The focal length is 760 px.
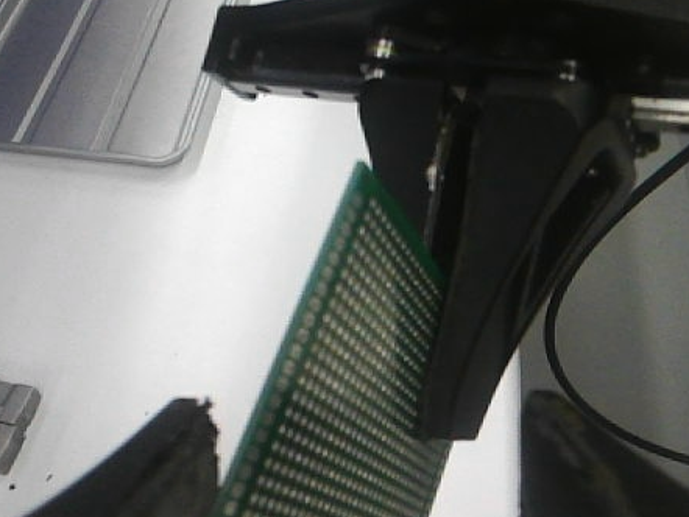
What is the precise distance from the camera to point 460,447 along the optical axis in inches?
13.29

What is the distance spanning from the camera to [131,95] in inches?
18.05

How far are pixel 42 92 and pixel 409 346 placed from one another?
386 millimetres

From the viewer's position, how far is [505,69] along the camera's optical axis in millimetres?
145

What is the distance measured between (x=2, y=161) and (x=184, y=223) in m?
0.113

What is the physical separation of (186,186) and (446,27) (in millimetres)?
279

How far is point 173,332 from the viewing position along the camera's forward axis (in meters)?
0.371

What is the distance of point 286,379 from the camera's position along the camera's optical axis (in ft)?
0.365

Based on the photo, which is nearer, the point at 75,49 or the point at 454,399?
the point at 454,399

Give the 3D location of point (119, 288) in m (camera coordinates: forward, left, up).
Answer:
(0.384, 0.112, -0.015)

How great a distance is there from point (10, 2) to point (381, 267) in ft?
1.510

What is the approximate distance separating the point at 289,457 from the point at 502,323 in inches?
2.15

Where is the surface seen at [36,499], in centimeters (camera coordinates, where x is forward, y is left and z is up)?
(32.4, 12.9, -10.1)

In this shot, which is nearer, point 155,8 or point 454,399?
point 454,399

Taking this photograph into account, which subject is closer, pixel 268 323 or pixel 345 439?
pixel 345 439

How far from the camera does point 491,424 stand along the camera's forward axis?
344 millimetres

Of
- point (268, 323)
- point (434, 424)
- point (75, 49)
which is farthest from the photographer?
point (75, 49)

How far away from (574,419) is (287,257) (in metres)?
0.292

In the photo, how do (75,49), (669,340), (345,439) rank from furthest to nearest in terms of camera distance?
(669,340), (75,49), (345,439)

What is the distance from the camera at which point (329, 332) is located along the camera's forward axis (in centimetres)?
11.8

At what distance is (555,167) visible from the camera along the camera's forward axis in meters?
0.139

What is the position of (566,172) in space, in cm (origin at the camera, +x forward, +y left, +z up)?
(13.9, -4.1, 1.6)

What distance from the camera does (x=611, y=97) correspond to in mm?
139
